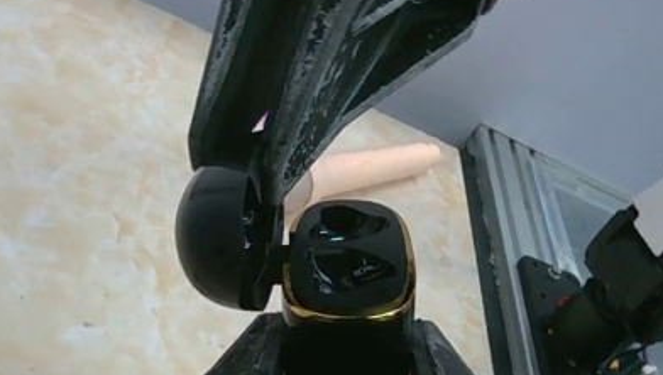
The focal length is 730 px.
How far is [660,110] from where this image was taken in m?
0.846

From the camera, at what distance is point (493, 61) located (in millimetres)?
811

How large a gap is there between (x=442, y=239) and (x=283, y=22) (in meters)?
0.539

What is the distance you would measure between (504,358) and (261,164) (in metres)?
0.499

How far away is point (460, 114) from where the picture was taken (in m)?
0.856

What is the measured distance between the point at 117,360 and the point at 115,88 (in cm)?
25.6

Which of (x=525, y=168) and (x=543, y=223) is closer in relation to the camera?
(x=543, y=223)

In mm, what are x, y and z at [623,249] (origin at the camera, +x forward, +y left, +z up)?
(544, -220, -47)

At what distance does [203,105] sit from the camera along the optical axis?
0.471ft

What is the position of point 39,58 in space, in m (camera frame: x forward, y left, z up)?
(0.577, 0.226, 0.099)

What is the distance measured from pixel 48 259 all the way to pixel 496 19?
1.740 ft

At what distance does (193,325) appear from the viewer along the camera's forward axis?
46.3cm

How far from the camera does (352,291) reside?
11.7cm

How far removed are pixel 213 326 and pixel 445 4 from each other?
1.087 feet

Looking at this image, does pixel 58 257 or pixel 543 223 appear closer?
pixel 58 257

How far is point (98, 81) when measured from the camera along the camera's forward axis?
0.591 m

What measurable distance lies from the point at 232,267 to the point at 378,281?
0.025 m

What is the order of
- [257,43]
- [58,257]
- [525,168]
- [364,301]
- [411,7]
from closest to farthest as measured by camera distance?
[364,301] → [257,43] → [411,7] → [58,257] → [525,168]

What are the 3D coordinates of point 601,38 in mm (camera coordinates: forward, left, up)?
(793, -290, 160)

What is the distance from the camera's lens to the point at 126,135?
56.1cm

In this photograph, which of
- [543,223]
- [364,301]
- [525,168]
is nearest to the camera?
[364,301]

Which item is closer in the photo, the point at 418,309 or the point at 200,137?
the point at 200,137

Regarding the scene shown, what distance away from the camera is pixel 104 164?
1.729 feet
